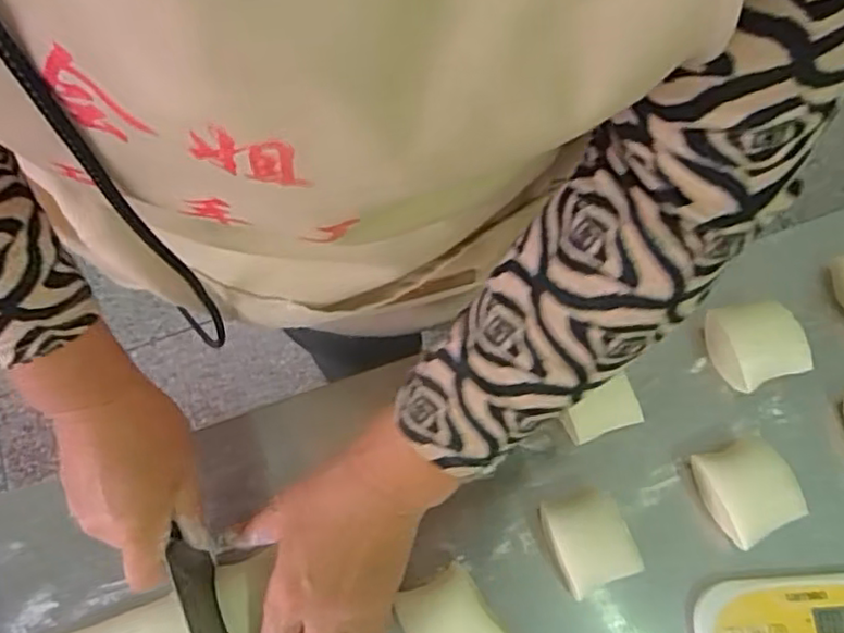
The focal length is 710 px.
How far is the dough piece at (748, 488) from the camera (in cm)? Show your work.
Opposite edges: (696, 453), (753, 548)
True span ≈ 7.7 cm
Span in pixels = √((753 - 696)² + (548 - 453)²) = 111 px
Distance = focal length × true span / span in pixels = 710 × 7.7 / 111 = 49.3 cm
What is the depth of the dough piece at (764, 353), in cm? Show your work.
Opposite edges: (704, 347), (810, 347)
True span ≈ 7.9 cm
Span in pixels = 810 - 704 = 106 px
Distance = focal length × true span / span in pixels = 710 × 7.9 / 106 = 52.9 cm
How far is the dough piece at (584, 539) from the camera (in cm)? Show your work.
Opposite edges: (567, 496), (608, 585)
True span ≈ 6.7 cm
Span in pixels = √((608 - 567)² + (585 - 496)²) = 98 px
Distance = focal length × true span / span in pixels = 710 × 6.7 / 98 = 48.5 cm
